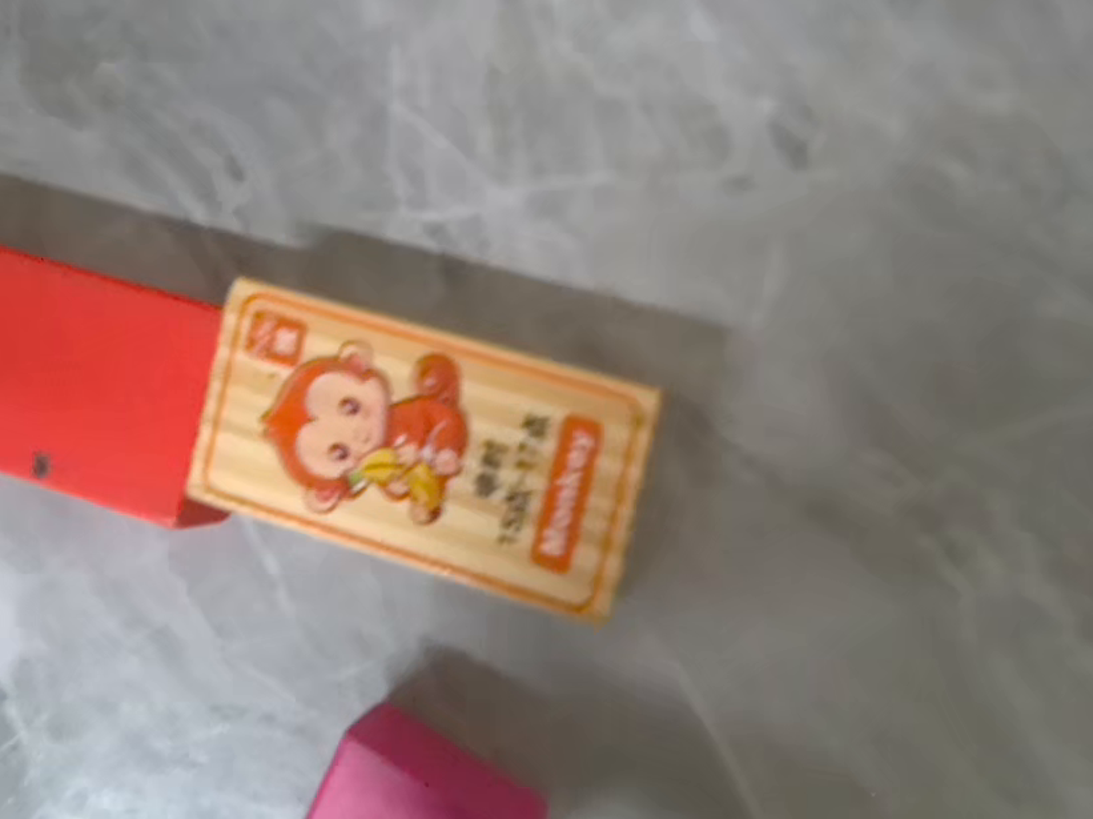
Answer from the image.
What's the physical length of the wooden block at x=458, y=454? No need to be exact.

About 2 in, I think.

